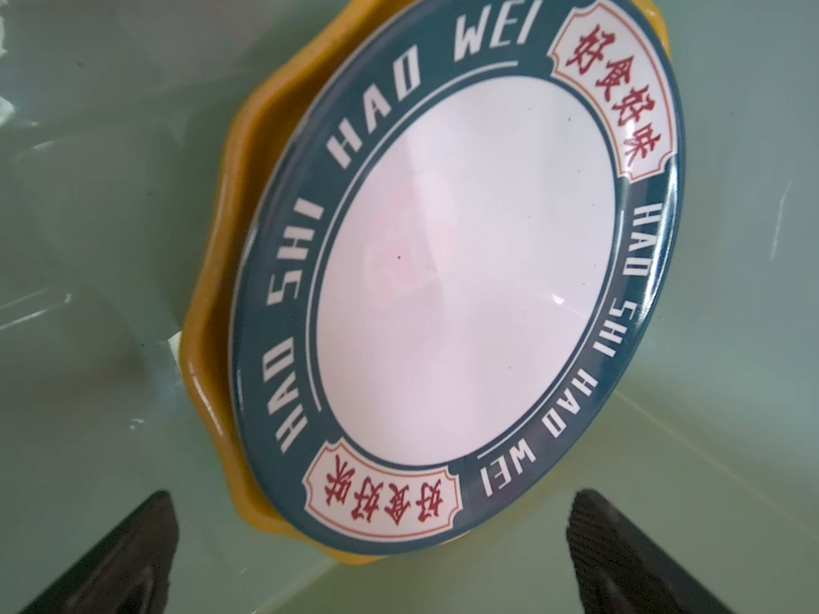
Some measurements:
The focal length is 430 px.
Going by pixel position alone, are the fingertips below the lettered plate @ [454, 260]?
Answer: yes
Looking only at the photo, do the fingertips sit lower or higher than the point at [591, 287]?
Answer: lower
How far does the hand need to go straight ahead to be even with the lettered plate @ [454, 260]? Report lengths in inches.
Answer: 2.4
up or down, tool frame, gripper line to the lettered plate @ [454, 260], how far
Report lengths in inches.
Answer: 1.1 up
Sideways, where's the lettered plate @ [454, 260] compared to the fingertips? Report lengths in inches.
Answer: 1.1 to the right
